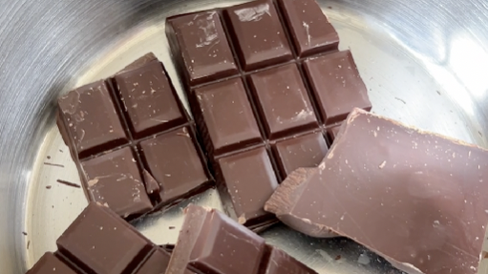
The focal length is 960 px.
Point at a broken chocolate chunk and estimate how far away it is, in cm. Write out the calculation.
Position in the image: (399, 198)
Opposite edges: (293, 173), (487, 221)
Span in the image = √((487 − 293)² + (221 − 173)²) = 200 px
Physical span ≈ 6.6 cm
Depth = focal length × physical span ÷ span in the image = 960 × 6.6 ÷ 200 = 31.7 cm
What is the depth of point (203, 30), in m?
0.338
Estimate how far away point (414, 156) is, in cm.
31.8
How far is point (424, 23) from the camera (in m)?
0.359
